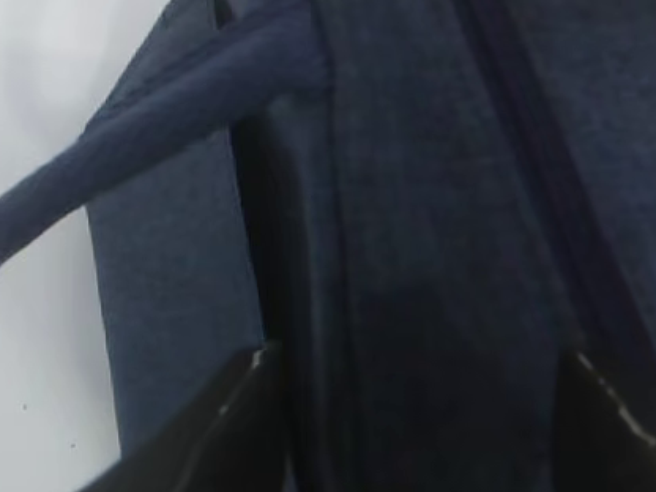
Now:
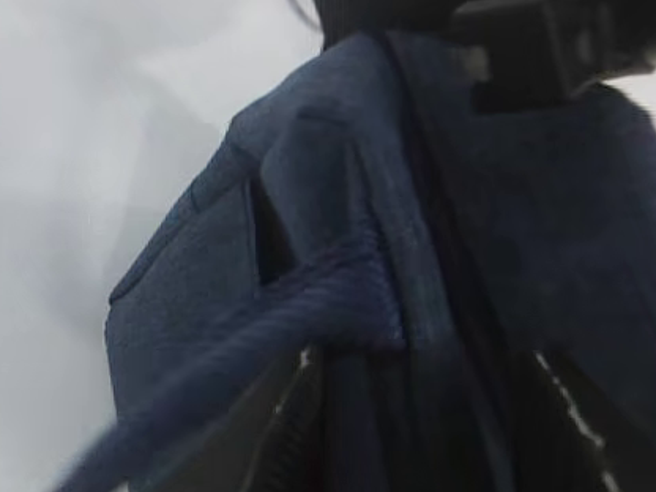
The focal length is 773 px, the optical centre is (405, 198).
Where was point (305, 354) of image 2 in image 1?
on the gripper
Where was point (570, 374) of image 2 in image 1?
on the gripper
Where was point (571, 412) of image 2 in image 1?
on the gripper
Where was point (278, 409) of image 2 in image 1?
on the gripper
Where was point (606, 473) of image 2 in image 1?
on the gripper
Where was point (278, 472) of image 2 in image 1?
on the gripper
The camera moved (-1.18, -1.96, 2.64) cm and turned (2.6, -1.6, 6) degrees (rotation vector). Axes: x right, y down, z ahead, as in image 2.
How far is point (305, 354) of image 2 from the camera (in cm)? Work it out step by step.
In image 1: it moves with the camera, so can't triangulate
Depth by eye ≈ 11.0 cm
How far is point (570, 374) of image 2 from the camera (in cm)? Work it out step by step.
In image 1: it moves with the camera, so can't triangulate
Depth by eye ≈ 10.4 cm
